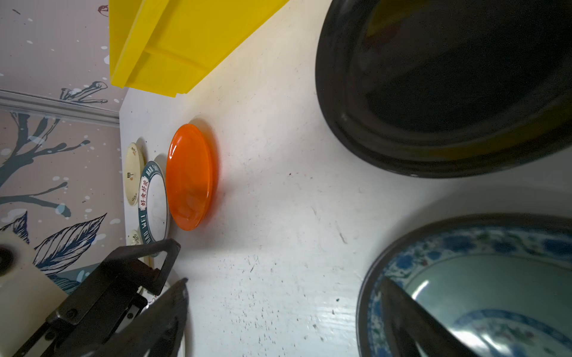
Q1. Checking: how far is the spot at pixel (443, 23) from my camera right now?
A1. 117 mm

Q2. How far back from the lens is the spot at pixel (267, 106)?
A2. 216 mm

Q3. Estimate the true distance between the spot at pixel (71, 223) and the spot at pixel (443, 23).
A3. 901 mm

Q4. please estimate depth for the spot at pixel (101, 247)
A4. 634 mm

Q5. How far does the spot at pixel (354, 340) lie from the point of view of this shot?
A5. 153 mm

Q6. Tell me how far into the scene the spot at pixel (71, 223) sits, measured from the camera.
A6. 600 mm

Q7. Please report the distance between the lens and the spot at pixel (122, 200).
A7. 702 mm

